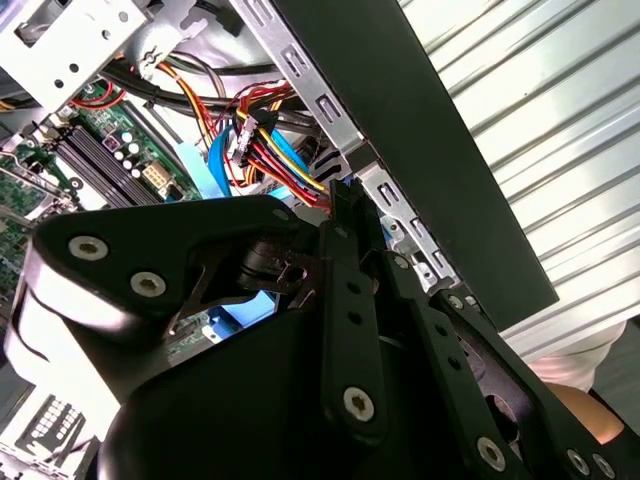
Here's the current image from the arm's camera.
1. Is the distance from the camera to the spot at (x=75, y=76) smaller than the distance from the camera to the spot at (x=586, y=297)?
Yes.
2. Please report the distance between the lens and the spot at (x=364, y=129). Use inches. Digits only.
6.4
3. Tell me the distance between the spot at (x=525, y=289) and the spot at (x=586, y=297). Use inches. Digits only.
11.4
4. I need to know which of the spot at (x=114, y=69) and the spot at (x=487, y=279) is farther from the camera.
spot at (x=114, y=69)
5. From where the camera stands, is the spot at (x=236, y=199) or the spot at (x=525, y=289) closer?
spot at (x=236, y=199)
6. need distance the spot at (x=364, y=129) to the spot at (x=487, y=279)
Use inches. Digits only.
3.9
